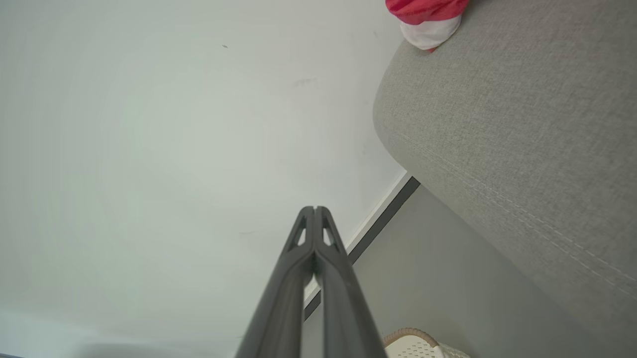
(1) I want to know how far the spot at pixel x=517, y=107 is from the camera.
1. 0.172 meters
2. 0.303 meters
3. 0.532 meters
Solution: 1
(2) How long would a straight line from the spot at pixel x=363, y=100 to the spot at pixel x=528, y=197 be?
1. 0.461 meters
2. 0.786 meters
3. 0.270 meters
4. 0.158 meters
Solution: 1
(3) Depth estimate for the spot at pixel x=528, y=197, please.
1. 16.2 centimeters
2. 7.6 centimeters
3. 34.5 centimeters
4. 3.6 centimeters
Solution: 1
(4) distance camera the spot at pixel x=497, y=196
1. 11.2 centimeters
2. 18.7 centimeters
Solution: 2
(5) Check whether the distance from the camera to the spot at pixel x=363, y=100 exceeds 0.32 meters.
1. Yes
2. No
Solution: 1
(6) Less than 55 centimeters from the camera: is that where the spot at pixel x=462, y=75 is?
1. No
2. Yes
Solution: 2
